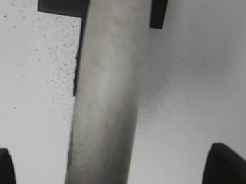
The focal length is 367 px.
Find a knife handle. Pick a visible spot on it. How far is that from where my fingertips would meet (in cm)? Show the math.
Where the fingertips would meet: pixel (112, 176), depth: about 12.1 cm
Knife handle: pixel (102, 106), depth: about 9.9 cm
Ahead = object depth - fingertip depth = 9.9 - 12.1 = -2.2 cm
Right of the fingertips: about -0.2 cm
Down from the fingertips: about -2.4 cm
Distance = sqrt(ahead^2 + right^2 + down^2) = sqrt((-2.2)^2 + (-0.2)^2 + (-2.4)^2) = 3.3 cm
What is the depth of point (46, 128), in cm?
27.1
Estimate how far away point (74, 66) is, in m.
0.249
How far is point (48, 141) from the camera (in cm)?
27.6
